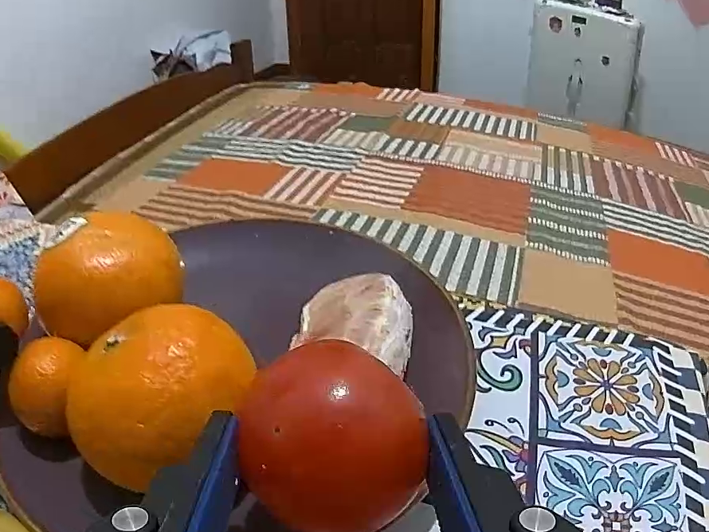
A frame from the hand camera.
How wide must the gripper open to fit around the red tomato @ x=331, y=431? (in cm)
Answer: 4.8 centimetres
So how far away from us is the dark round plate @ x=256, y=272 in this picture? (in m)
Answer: 0.245 metres
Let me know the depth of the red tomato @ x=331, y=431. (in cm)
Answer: 10.2 centimetres
